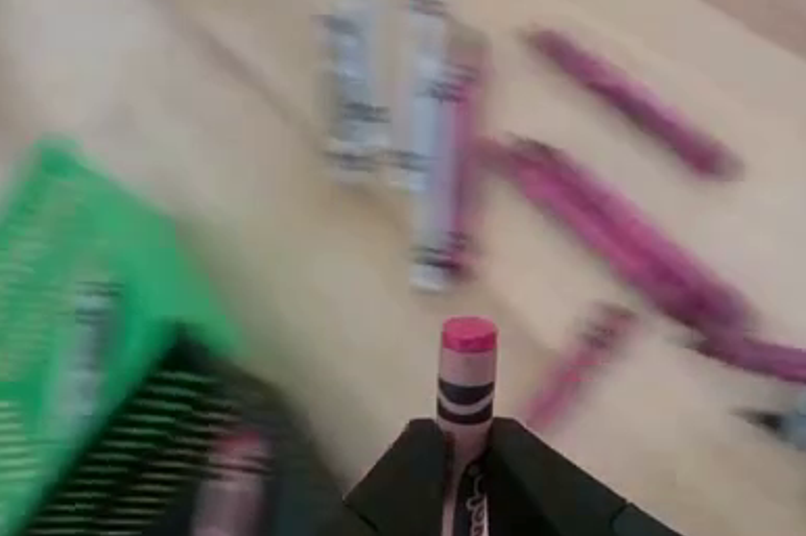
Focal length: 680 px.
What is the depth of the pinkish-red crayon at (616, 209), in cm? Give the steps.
Actual size ≈ 8.3 cm
Opposite edges: (545, 144), (742, 325)
Apparent size = √((742 - 545)² + (325 - 144)²) = 268 px
Distance = focal length × actual size / apparent size = 680 × 8.3 / 268 = 21.1 cm
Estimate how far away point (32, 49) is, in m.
0.39
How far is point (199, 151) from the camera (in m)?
0.31
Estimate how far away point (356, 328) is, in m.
0.25
